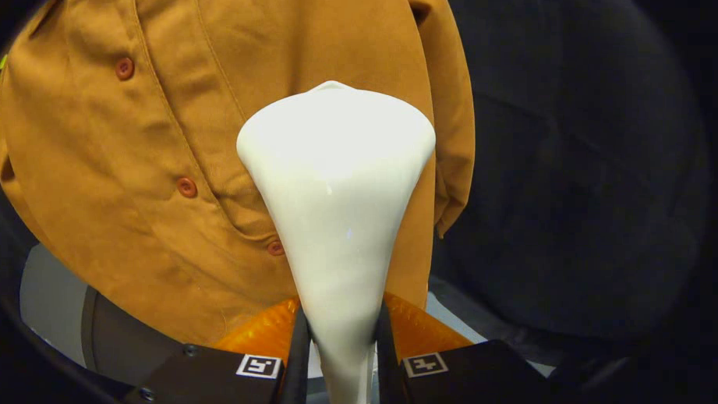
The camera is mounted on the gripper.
<question>Depth estimate for the steamer at column 335, row 207, please. Reply in plain English.</question>
<answer>I'd estimate 4.1 inches.</answer>
<question>Give me the depth of pixel column 281, row 63. Reply in plain English.</question>
<answer>Depth: 4.7 inches.</answer>
<question>How far does the camera sit from the shirt at column 213, row 90? Reply in plain English.</question>
<answer>The shirt at column 213, row 90 sits about 4.4 inches away.</answer>
